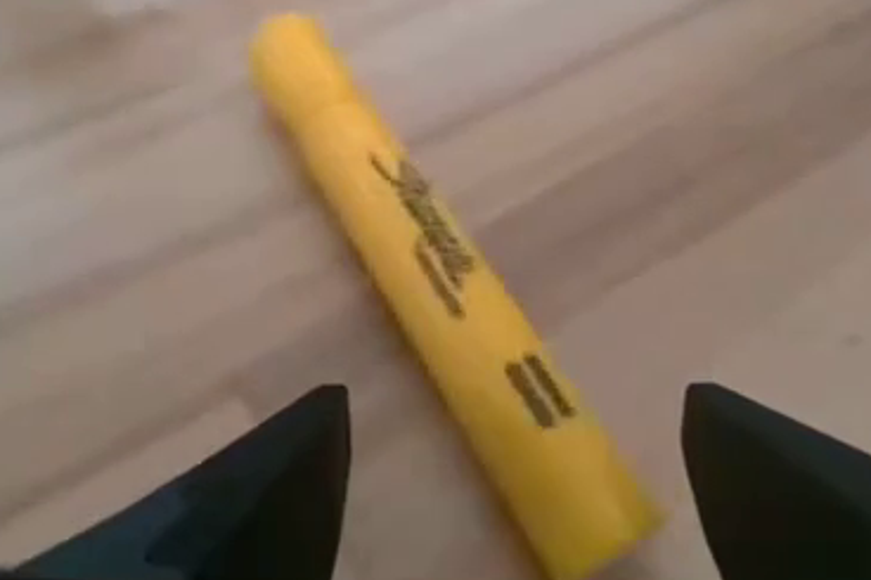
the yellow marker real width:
1.7 cm
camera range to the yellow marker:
10.6 cm
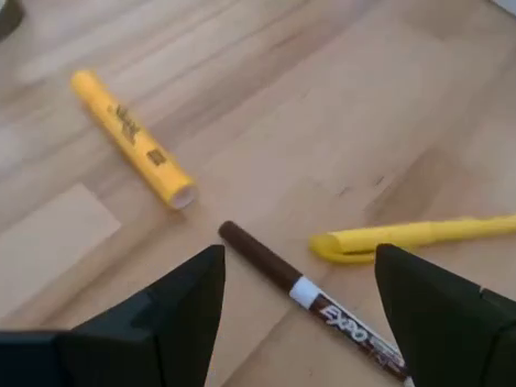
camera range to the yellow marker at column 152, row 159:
18.9 cm
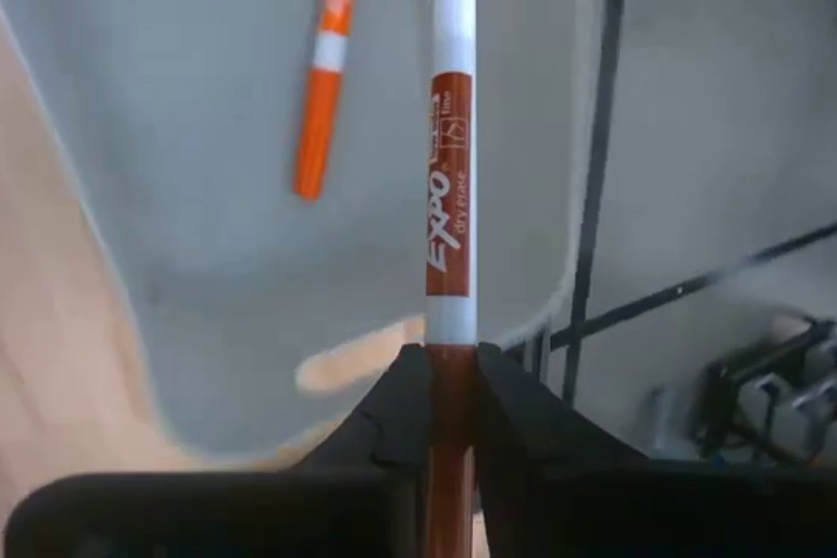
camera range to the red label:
10.2 cm
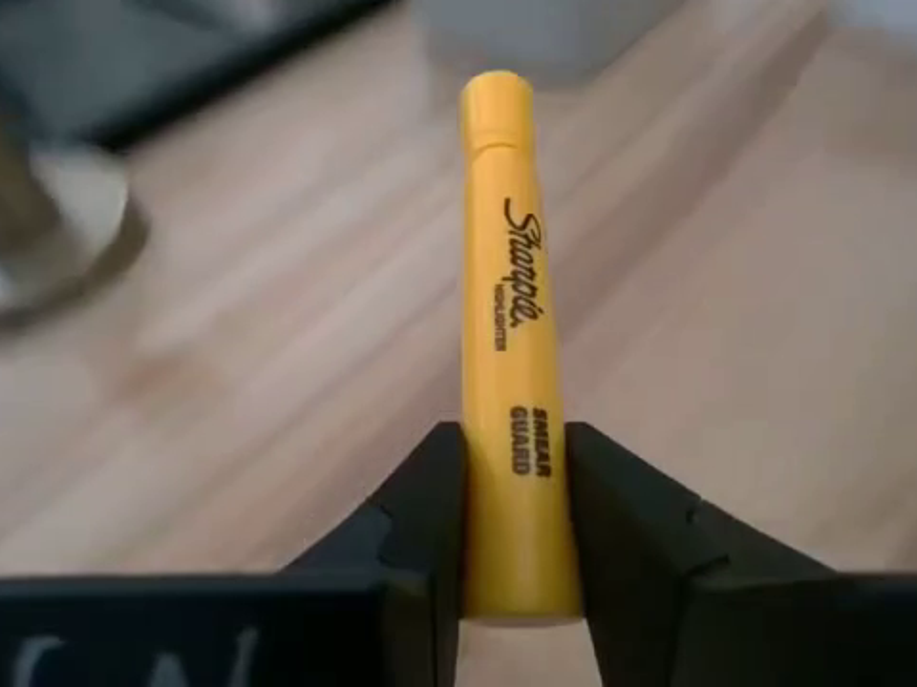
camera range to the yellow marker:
8.4 cm
